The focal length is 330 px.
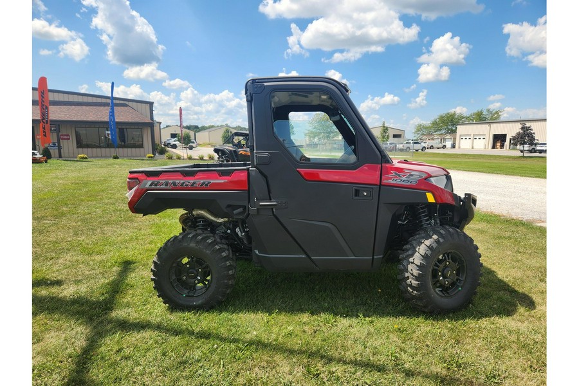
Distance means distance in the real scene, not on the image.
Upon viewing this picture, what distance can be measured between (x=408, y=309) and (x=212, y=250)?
2.03 metres

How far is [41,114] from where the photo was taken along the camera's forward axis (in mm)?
23156

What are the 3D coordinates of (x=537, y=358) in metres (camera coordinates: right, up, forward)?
(1.97, -1.32, 2.60)

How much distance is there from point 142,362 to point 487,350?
2.76 metres

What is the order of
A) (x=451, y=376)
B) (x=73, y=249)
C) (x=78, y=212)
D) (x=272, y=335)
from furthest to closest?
(x=78, y=212), (x=73, y=249), (x=272, y=335), (x=451, y=376)

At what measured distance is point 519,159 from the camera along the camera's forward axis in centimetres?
2864

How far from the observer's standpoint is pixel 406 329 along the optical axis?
9.72 feet

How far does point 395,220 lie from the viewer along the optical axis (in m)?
3.32

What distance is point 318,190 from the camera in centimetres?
304

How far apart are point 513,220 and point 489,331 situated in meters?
4.97

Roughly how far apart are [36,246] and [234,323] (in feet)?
13.5

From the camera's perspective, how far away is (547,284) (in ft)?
12.2

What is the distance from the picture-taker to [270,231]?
3139 millimetres

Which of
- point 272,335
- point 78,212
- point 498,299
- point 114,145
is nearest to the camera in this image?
point 272,335

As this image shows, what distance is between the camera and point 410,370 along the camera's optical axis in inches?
96.7

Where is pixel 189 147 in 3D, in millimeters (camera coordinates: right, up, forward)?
(-13450, 6098, 43938)

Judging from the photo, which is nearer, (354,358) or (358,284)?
(354,358)

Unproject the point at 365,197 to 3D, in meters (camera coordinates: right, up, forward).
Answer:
(0.71, -0.04, 3.04)

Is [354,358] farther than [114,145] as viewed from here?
No

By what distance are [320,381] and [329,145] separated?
2000 mm

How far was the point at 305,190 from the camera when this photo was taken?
120 inches

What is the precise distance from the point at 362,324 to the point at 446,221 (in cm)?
154

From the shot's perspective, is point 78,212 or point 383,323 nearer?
point 383,323
